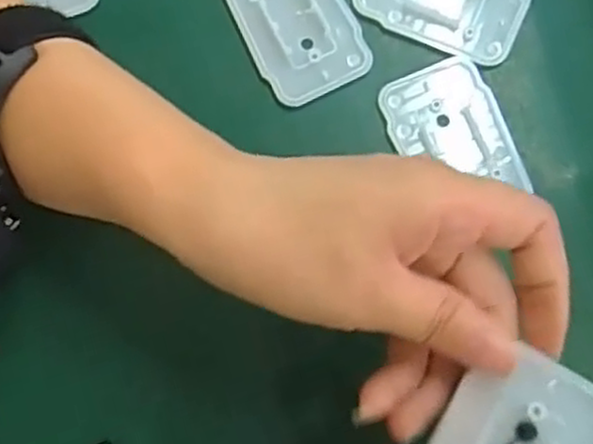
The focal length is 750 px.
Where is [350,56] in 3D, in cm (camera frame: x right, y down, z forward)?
(2.3, -6.9, 31.0)

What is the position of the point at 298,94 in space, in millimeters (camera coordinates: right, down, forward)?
(1, -53, 308)

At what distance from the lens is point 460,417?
23.7 centimetres

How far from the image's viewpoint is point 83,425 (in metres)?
0.289

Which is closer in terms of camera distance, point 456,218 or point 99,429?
point 456,218

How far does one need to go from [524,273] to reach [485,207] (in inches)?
1.26

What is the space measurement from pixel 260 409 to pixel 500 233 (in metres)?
0.122

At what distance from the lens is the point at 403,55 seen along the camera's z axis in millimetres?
312

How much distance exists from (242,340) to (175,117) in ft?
0.311

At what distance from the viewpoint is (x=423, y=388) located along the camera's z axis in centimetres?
24.6

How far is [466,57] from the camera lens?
0.310 metres

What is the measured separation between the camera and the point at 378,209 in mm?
213

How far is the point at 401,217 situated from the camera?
214mm

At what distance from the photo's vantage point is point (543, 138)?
1.006 ft

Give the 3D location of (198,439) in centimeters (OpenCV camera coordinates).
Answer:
(-3.8, 8.3, 29.4)

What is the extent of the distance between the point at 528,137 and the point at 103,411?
199 millimetres

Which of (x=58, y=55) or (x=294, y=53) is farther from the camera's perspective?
(x=294, y=53)

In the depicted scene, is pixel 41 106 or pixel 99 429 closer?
pixel 41 106

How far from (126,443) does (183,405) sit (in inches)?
1.01

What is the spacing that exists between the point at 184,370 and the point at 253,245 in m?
0.097

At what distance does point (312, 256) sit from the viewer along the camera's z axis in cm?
21.2

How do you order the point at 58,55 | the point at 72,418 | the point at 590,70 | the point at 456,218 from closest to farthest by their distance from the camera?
the point at 456,218, the point at 58,55, the point at 72,418, the point at 590,70

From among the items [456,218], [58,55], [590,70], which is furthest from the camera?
[590,70]
